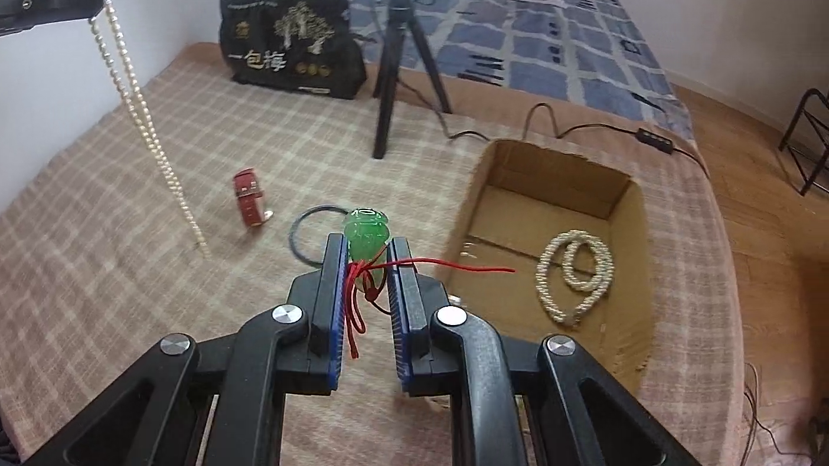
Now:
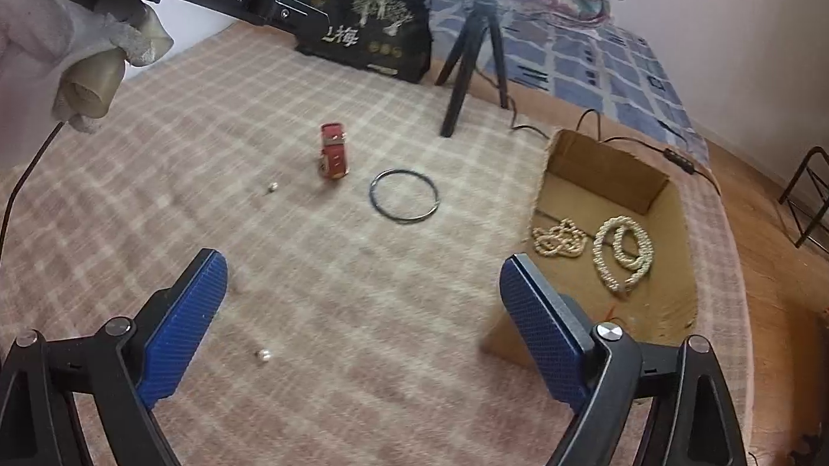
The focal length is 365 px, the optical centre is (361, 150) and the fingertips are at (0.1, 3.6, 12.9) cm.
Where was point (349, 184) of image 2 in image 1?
[271, 230]
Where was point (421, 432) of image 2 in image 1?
out of view
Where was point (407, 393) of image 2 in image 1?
[319, 442]
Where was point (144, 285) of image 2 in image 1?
[100, 346]
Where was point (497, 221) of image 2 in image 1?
[425, 254]
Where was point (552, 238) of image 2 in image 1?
[487, 268]
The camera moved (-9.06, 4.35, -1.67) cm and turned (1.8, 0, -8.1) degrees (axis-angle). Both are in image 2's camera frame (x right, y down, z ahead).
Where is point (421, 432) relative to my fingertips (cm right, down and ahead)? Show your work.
Match in image 1: out of view, so can't triangulate
Depth ≈ 18.4 cm
Right of the camera ≈ 4.0 cm
Down from the camera ≈ 18.6 cm
From the fingertips = (right, down, depth) - fingertips = (4.0, 18.6, 18.4) - (0.1, 3.6, 12.9) = (3.9, 15.0, 5.5) cm
Between the fingers? no
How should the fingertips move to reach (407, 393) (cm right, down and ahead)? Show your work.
Match in image 1: (319, 442)
Lens distortion: too large to triangulate
Depth ≈ 20.6 cm
Right of the camera ≈ 3.1 cm
Down from the camera ≈ 16.5 cm
From the fingertips = (right, down, depth) - fingertips = (3.1, 16.5, 20.6) - (0.1, 3.6, 12.9) = (3.0, 12.9, 7.7) cm
Between the fingers? no
